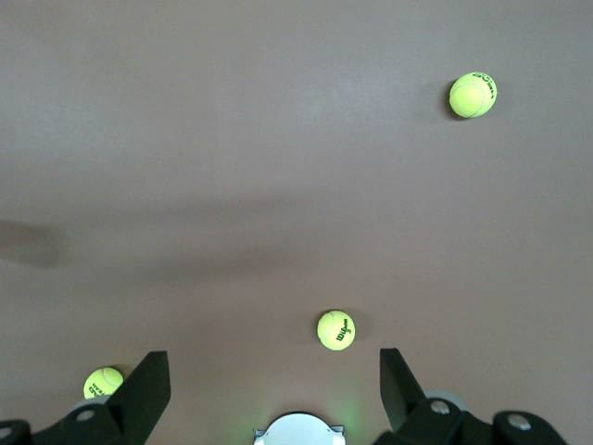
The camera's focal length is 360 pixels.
Distance of the point at [110, 187] from the lens? I need it in centimetres. Round it. 62
Given the point at [553, 356] and the point at [569, 48], return the one closer to the camera. point at [569, 48]
If I'm looking through this camera, how far away is the point at [178, 53]? I need it in centimetres. Round it. 57
Give me the direct distance from the point at [110, 187] to the point at [251, 247]. I need it in centimetres. Round it. 27
How far is the point at [238, 134] from me, looking through this camera? I need it in centimetres. Round it. 60
What's the depth to the point at [251, 247]? I need it in centimetres. Round it. 65
What's the 3D distance the point at [210, 155] to the point at [569, 48]? I need it in centimetres. Round it. 60
Does the point at [210, 155] fall at a range of less than 90 centimeters from the camera? (yes/no) yes
